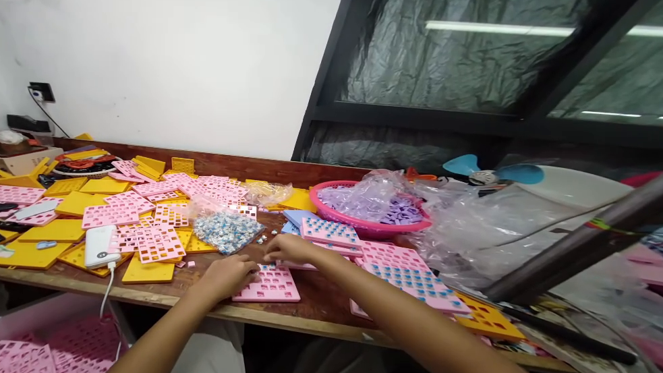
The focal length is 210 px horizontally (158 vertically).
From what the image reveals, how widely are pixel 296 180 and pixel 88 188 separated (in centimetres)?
82.3

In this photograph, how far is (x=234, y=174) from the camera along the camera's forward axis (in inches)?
35.11

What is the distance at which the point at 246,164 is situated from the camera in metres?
0.842

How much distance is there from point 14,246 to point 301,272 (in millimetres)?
699

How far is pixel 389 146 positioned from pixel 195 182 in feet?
2.845

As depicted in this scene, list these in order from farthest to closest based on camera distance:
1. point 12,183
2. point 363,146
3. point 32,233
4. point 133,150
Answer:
point 363,146 > point 133,150 > point 12,183 > point 32,233

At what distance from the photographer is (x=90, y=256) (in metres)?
0.292

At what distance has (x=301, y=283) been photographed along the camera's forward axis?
1.667ft

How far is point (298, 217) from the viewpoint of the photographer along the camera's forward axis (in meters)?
0.715

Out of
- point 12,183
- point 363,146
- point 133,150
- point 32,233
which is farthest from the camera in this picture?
point 363,146

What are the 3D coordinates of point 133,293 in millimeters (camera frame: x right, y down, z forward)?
(-349, 276, 290)

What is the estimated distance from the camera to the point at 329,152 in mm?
1117

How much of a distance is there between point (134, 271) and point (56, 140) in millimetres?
969

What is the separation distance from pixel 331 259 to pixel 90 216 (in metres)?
0.620

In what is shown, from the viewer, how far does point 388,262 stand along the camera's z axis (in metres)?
0.625

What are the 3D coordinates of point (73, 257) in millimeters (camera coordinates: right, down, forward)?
(-555, 221, 295)

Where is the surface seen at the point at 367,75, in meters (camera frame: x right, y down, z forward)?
(0.121, -0.558, 0.967)

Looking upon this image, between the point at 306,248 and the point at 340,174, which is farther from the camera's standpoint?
the point at 340,174

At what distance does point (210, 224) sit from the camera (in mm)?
532

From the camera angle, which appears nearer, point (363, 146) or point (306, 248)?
point (306, 248)

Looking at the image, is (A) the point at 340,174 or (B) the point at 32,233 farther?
(A) the point at 340,174

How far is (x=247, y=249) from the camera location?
542 mm

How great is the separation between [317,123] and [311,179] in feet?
1.030
